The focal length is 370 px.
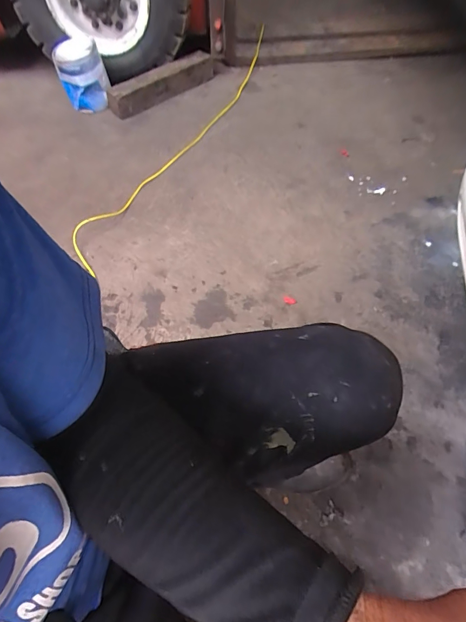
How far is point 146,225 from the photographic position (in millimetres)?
1060

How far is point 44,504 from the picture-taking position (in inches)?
7.87

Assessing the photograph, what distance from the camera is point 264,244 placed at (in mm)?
1003

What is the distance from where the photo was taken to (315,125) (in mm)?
1299

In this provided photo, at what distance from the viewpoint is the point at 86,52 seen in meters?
1.300

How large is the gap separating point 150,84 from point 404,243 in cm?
102.5

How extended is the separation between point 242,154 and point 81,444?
3.876 ft

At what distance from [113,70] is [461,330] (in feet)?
4.683

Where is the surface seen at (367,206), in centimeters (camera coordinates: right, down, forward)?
(38.6, -30.2, 112.0)

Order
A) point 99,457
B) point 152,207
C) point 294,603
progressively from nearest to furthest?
point 294,603 → point 99,457 → point 152,207

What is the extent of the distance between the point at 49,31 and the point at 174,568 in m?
1.745

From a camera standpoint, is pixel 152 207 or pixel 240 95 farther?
pixel 240 95

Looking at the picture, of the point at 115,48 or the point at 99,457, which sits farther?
the point at 115,48

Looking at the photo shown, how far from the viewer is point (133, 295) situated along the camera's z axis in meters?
0.925

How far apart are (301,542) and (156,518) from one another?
7.5cm

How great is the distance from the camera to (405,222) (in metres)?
1.062

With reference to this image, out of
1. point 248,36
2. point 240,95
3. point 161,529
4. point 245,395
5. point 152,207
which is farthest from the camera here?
point 248,36

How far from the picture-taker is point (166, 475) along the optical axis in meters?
0.203

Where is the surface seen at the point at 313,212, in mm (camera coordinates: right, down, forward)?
(231, -284, 1106)

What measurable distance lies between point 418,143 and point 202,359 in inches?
50.82

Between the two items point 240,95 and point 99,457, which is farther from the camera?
point 240,95

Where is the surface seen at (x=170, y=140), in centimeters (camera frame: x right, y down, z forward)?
(-22.8, -61.3, 135.1)

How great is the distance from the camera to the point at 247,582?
0.542 ft
